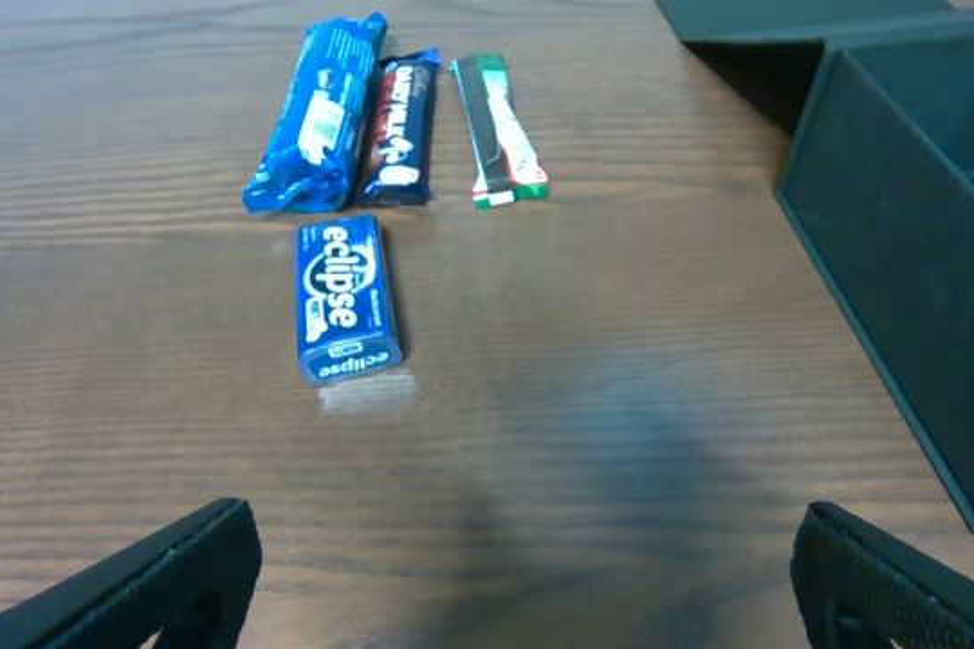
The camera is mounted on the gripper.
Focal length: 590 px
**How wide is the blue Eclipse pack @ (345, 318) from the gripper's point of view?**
38 mm

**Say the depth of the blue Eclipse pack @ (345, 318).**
237 mm

